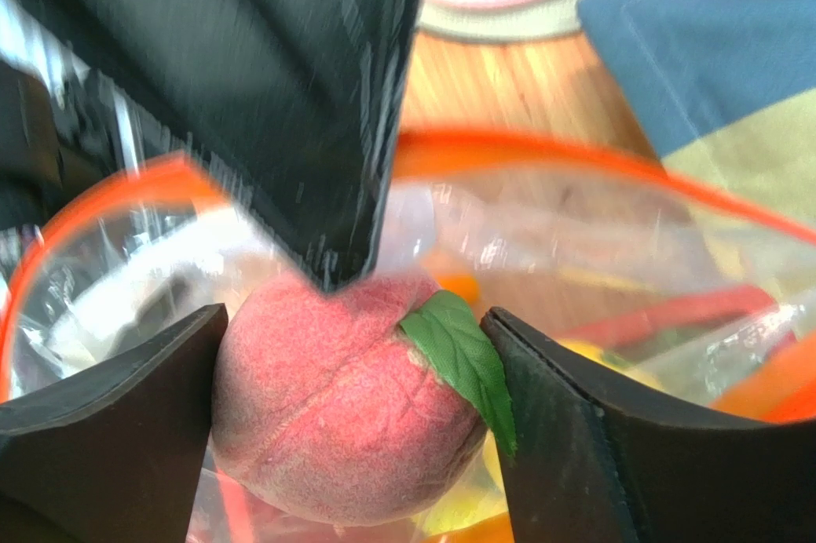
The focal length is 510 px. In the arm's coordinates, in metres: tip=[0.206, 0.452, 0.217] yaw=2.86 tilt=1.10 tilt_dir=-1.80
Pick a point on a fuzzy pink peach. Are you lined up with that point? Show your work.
Fuzzy pink peach: at (343, 414)
Where the gripper would land if it went straight down: (347, 316)
Offset right in the image ~ 0.004 m
Offset up in the image ~ -0.025 m
Image right, in the arm's axes = (cos(yaw), sin(yaw)) = (cos(2.86), sin(2.86)) = (-0.961, 0.278)
Image up, in the arm's axes = (-sin(yaw), cos(yaw)) = (-0.278, -0.961)
Move = offset right * image right + offset up * image up = 0.004 * (-0.961, 0.278) + (-0.025) * (-0.278, -0.961) = (0.003, 0.025) m
Target = tip + move = (0.206, 0.452) + (0.003, 0.025) = (0.209, 0.477) m
Distance to move = sqrt(0.003**2 + 0.025**2) = 0.025 m
Lined up (within 0.02 m)? 0.025 >= 0.02, so no
